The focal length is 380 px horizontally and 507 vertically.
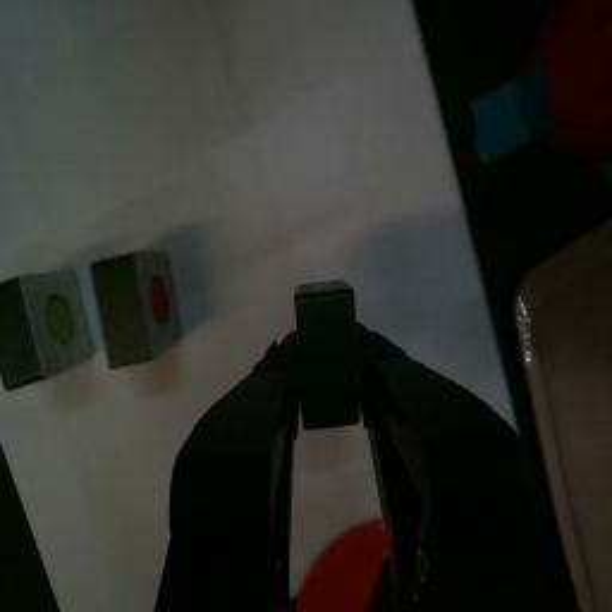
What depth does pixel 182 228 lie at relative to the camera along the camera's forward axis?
0.622ft

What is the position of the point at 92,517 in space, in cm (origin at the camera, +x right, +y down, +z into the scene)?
(-12.1, 8.8, 20.7)

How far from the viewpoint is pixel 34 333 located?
163 millimetres

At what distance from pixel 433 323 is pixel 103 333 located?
155 mm

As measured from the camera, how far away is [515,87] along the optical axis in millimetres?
176

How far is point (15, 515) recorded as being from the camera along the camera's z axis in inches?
8.23

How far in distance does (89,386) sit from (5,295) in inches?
2.16

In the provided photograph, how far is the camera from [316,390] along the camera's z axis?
0.105m

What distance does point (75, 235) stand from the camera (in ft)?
0.631

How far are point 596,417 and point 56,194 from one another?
0.958 ft

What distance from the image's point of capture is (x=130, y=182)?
7.42 inches

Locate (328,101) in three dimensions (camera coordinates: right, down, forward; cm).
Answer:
(1.0, -7.4, 18.1)

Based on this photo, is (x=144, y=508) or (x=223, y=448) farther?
(x=144, y=508)

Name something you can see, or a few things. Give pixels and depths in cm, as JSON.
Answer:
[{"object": "white board", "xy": [240, 144], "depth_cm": 18.4}]

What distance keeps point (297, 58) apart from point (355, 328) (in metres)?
0.122

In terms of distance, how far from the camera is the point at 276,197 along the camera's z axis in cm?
18.6

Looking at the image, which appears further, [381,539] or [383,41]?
[381,539]

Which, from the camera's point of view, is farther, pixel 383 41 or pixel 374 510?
pixel 374 510
